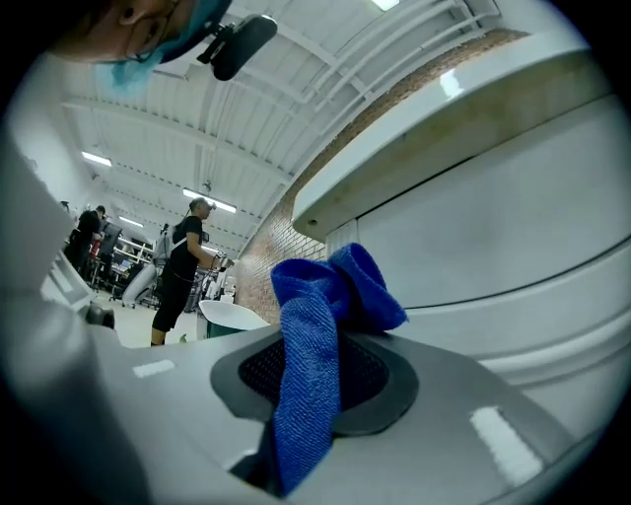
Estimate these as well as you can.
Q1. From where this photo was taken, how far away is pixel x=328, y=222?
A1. Estimated at 16.8 centimetres.

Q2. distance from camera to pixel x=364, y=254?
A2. The depth is 9.4 centimetres.

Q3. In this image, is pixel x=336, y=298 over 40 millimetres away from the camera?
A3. yes

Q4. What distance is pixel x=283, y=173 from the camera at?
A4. Maybe 246.6 centimetres.

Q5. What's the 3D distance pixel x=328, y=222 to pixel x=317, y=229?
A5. Around 2.0 centimetres.

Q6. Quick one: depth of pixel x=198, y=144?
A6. 176.4 centimetres or so.

